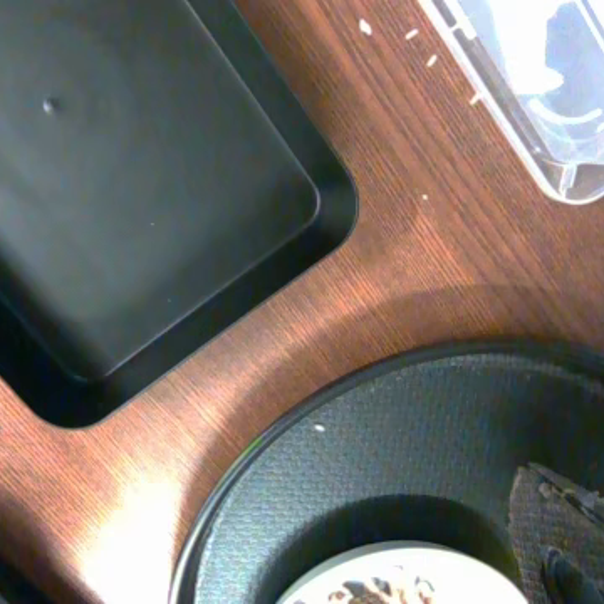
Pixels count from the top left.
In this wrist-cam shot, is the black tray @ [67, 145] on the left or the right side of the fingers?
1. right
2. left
2
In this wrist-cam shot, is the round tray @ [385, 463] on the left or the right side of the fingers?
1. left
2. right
2
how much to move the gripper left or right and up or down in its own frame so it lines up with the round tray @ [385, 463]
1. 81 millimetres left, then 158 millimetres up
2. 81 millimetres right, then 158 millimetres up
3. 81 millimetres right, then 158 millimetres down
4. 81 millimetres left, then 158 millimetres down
3
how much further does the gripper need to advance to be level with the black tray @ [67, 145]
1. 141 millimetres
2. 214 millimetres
2
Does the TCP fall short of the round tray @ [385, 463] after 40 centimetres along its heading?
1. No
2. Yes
1
